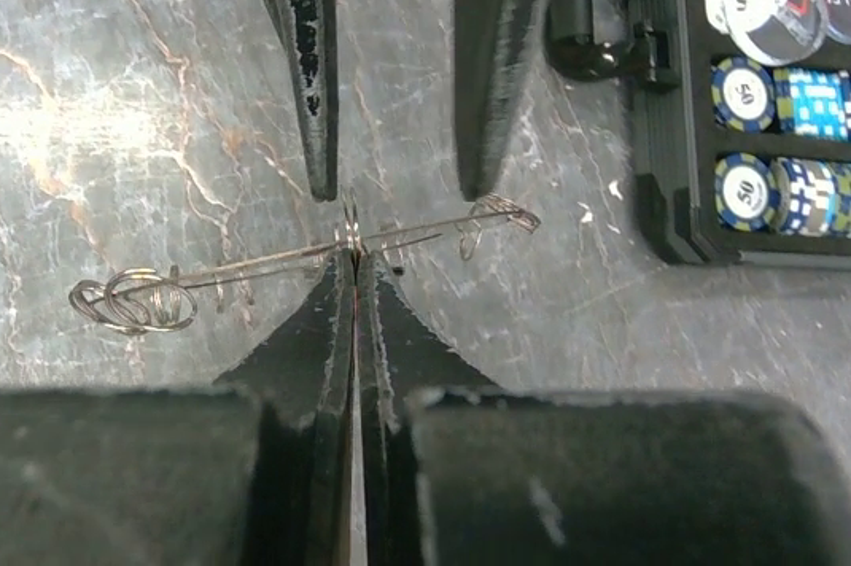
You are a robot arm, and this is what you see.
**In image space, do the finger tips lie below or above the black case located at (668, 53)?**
Below

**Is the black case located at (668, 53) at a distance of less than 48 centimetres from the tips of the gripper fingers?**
Yep

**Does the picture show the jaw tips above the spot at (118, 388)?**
Yep

